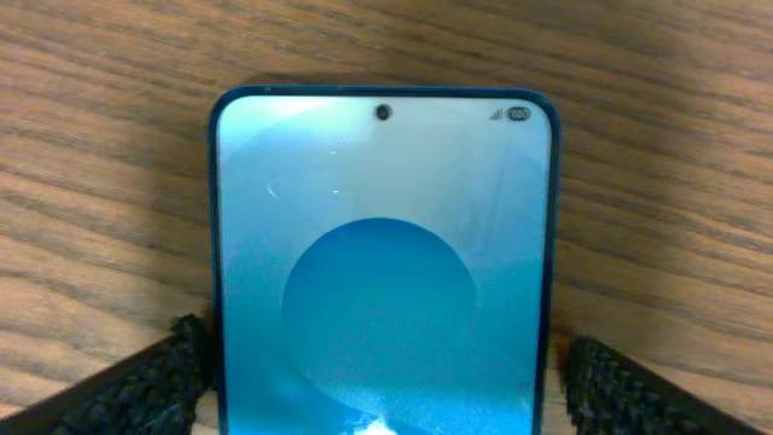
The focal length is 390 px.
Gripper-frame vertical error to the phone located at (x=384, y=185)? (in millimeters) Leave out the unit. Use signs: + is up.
42
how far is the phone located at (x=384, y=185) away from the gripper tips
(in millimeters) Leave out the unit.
42
